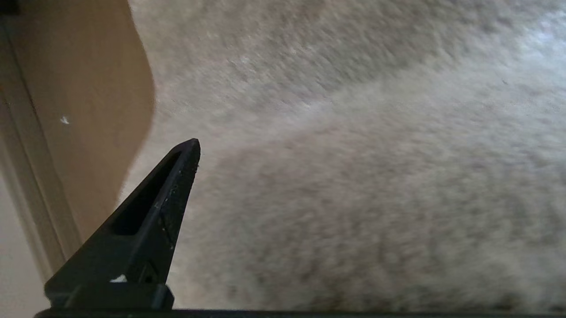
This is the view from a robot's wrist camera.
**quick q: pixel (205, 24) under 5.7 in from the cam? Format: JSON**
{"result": false}

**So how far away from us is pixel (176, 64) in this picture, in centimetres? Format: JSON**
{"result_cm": 23.2}

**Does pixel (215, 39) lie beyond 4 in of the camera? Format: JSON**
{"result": true}

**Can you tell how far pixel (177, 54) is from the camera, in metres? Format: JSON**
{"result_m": 0.232}

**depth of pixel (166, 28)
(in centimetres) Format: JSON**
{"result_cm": 23.5}

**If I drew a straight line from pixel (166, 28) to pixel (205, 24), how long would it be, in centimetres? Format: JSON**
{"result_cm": 4.4}

